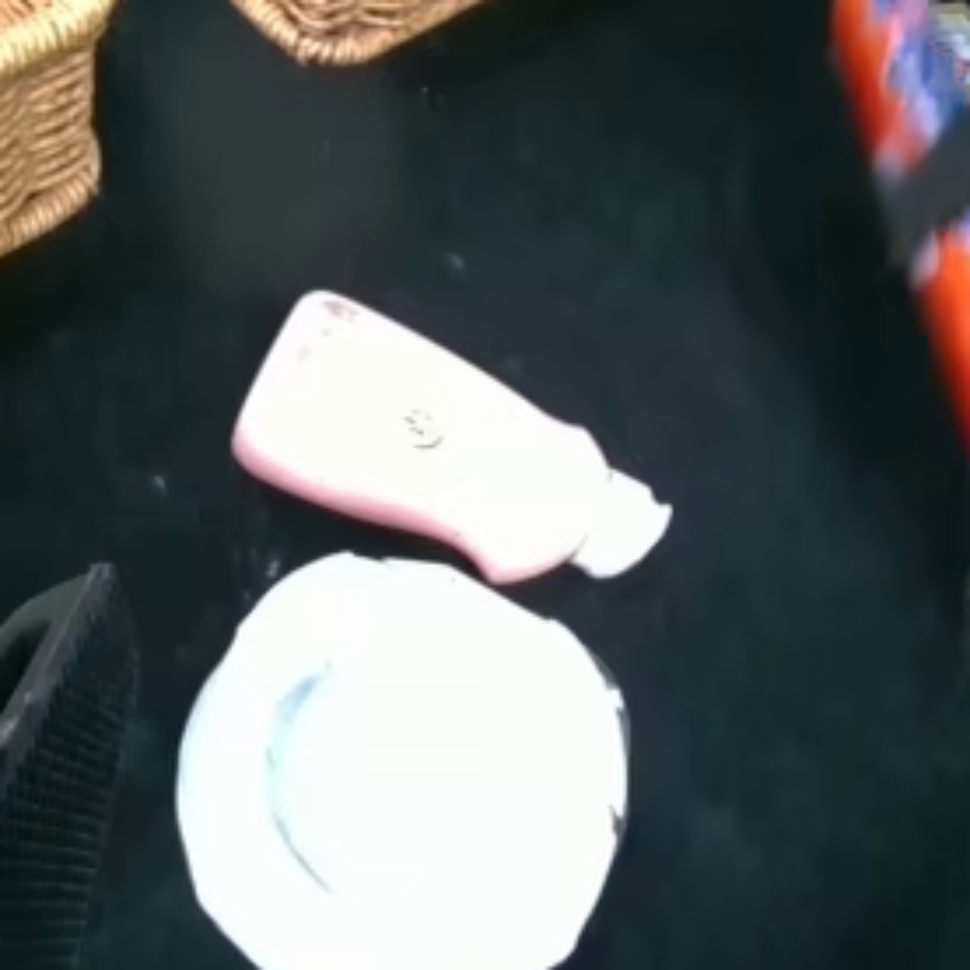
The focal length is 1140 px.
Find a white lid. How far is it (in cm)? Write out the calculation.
Location: (632, 520)
Edges: (600, 575), (644, 488)
Size in pixels = sqrt((644 - 600)^2 + (575 - 488)^2) = 97 px
Physical size ≈ 2.8 cm
Distance from the camera = focal length * physical size / size in pixels = 1140 * 2.8 / 97 = 32.9 cm
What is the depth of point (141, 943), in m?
0.25
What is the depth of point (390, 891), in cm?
24.2
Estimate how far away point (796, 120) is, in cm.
42.1
